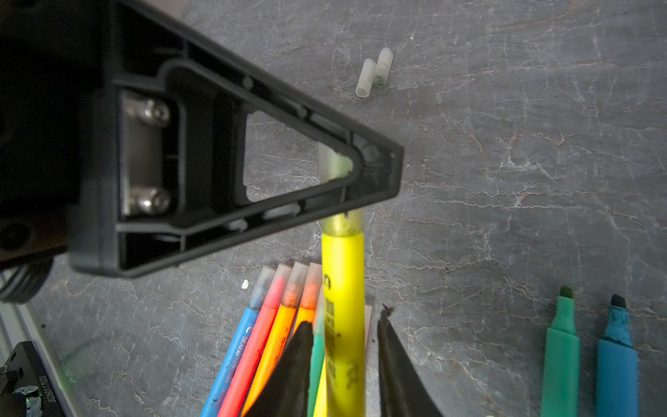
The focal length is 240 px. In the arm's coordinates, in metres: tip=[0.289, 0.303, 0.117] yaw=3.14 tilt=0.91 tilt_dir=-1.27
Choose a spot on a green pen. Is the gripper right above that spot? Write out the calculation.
Green pen: pixel (559, 379)
Spot straight below the gripper: (339, 334)
Offset right in the picture ≈ 0.097 m
Offset up in the picture ≈ -0.029 m
Picture right, in the arm's axes = (cos(yaw), sin(yaw)) = (cos(3.14), sin(3.14)) = (-1.000, 0.002)
Picture up, in the arm's axes = (-sin(yaw), cos(yaw)) = (-0.002, -1.000)
Move = offset right × picture right + offset up × picture up = 0.097 × (-1.000, 0.002) + (-0.029) × (-0.002, -1.000) = (-0.097, 0.029) m
New position = tip + move = (0.289, 0.303) + (-0.097, 0.029) = (0.192, 0.332) m
Distance to move = √((-0.097)² + 0.029²) = 0.101 m
Lined up (within 0.02 m)? 0.101 ≥ 0.02, so no
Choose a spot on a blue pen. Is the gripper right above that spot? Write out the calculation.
Blue pen: pixel (237, 346)
Spot straight below the gripper: (339, 334)
Offset right in the picture ≈ -0.132 m
Offset up in the picture ≈ -0.021 m
Picture right, in the arm's axes = (cos(yaw), sin(yaw)) = (cos(3.14), sin(3.14)) = (-1.000, 0.002)
Picture up, in the arm's axes = (-sin(yaw), cos(yaw)) = (-0.002, -1.000)
Move = offset right × picture right + offset up × picture up = -0.132 × (-1.000, 0.002) + (-0.021) × (-0.002, -1.000) = (0.132, 0.021) m
New position = tip + move = (0.289, 0.303) + (0.132, 0.021) = (0.421, 0.324) m
Distance to move = √(0.132² + 0.021²) = 0.134 m
Lined up (within 0.02 m)? 0.134 ≥ 0.02, so no
